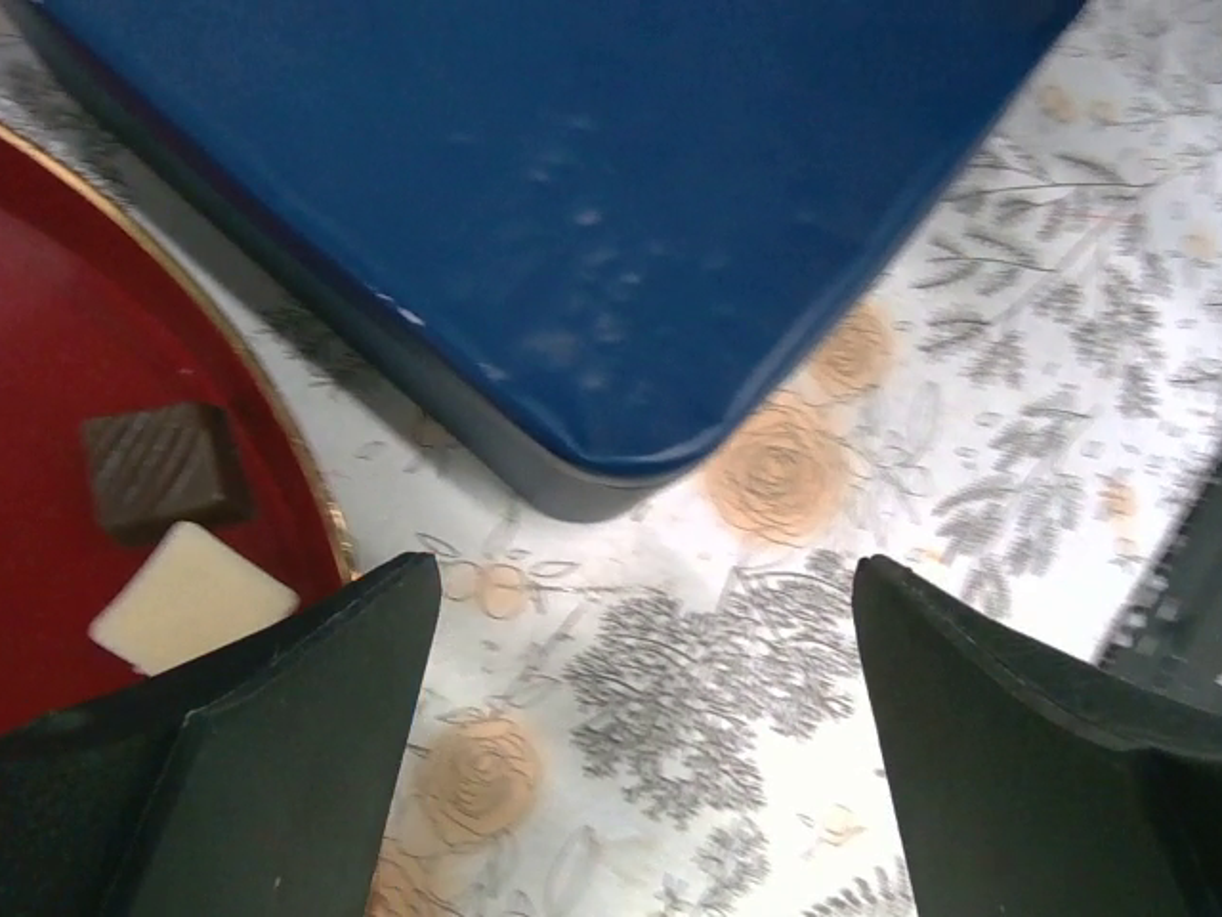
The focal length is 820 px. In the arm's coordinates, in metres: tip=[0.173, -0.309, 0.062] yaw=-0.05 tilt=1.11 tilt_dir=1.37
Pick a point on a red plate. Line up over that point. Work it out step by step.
Red plate: at (27, 323)
Going straight down, the gripper lands at: (587, 590)
Error right in the picture ≈ -0.123 m
Error up in the picture ≈ 0.053 m
Picture right, in the arm's axes = (cos(yaw), sin(yaw)) = (cos(-0.05), sin(-0.05)) = (0.999, -0.050)
Picture up, in the arm's axes = (-sin(yaw), cos(yaw)) = (0.050, 0.999)
Move = error right * picture right + error up * picture up = -0.123 * (0.999, -0.050) + 0.053 * (0.050, 0.999) = (-0.120, 0.059) m
Target = tip + move = (0.173, -0.309) + (-0.120, 0.059) = (0.053, -0.250) m
Length of the move = sqrt((-0.120)^2 + 0.059^2) = 0.134 m
Already lined up (within 0.02 m)? 0.134 >= 0.02, so no
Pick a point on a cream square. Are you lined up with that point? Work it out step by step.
Cream square: at (201, 597)
Going straight down, the gripper lands at: (587, 590)
Error right in the picture ≈ -0.080 m
Error up in the picture ≈ -0.004 m
Picture right, in the arm's axes = (cos(yaw), sin(yaw)) = (cos(-0.05), sin(-0.05)) = (0.999, -0.050)
Picture up, in the arm's axes = (-sin(yaw), cos(yaw)) = (0.050, 0.999)
Move = error right * picture right + error up * picture up = -0.080 * (0.999, -0.050) + (-0.004) * (0.050, 0.999) = (-0.080, 0.000) m
Target = tip + move = (0.173, -0.309) + (-0.080, 0.000) = (0.093, -0.309) m
Length of the move = sqrt((-0.080)^2 + 0.000^2) = 0.080 m
Lined up (within 0.02 m)? 0.080 >= 0.02, so no
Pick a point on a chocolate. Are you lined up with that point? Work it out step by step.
Chocolate: at (163, 457)
Going straight down, the gripper lands at: (587, 590)
Error right in the picture ≈ -0.090 m
Error up in the picture ≈ 0.024 m
Picture right, in the arm's axes = (cos(yaw), sin(yaw)) = (cos(-0.05), sin(-0.05)) = (0.999, -0.050)
Picture up, in the arm's axes = (-sin(yaw), cos(yaw)) = (0.050, 0.999)
Move = error right * picture right + error up * picture up = -0.090 * (0.999, -0.050) + 0.024 * (0.050, 0.999) = (-0.089, 0.028) m
Target = tip + move = (0.173, -0.309) + (-0.089, 0.028) = (0.084, -0.281) m
Length of the move = sqrt((-0.089)^2 + 0.028^2) = 0.093 m
Lined up (within 0.02 m)? 0.093 >= 0.02, so no
